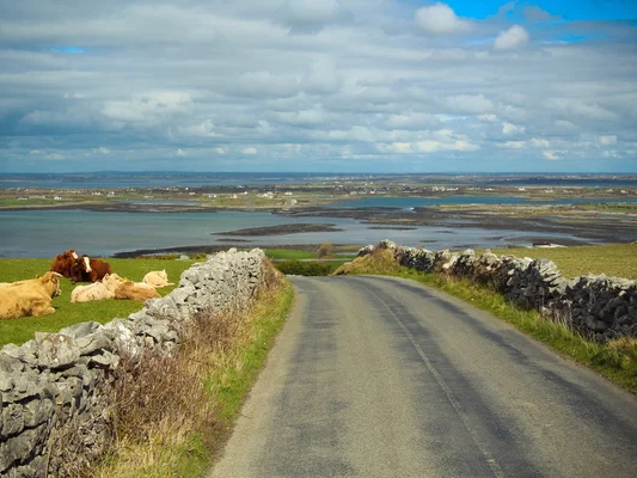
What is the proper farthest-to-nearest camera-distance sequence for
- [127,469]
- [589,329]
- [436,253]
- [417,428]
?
[436,253]
[589,329]
[417,428]
[127,469]

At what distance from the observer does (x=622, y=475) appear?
8287mm

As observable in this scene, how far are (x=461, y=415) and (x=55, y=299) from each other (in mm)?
13292

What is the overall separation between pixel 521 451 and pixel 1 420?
657 cm

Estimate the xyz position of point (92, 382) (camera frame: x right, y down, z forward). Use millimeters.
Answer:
(-2804, 1789, 8207)

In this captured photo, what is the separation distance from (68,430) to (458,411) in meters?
6.20

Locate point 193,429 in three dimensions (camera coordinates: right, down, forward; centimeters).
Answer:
(-181, 276, 958)

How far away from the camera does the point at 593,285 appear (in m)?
16.9

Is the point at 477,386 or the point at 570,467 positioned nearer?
the point at 570,467

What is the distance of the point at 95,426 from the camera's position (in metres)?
8.26

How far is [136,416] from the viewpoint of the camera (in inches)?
356

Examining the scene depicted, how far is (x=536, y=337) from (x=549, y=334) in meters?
0.41

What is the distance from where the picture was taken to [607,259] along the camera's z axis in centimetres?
4633

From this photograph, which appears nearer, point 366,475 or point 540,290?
point 366,475

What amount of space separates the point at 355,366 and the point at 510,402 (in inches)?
154

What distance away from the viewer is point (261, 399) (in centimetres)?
1195

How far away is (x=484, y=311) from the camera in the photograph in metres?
23.5

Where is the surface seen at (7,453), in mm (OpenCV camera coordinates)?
(-3043, 2102, 6466)

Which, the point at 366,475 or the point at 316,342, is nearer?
the point at 366,475

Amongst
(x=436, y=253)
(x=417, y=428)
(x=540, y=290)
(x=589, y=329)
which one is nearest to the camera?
(x=417, y=428)

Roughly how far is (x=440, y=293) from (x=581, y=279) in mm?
12717

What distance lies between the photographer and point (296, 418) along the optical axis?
1072cm

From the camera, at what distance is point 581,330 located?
55.2ft
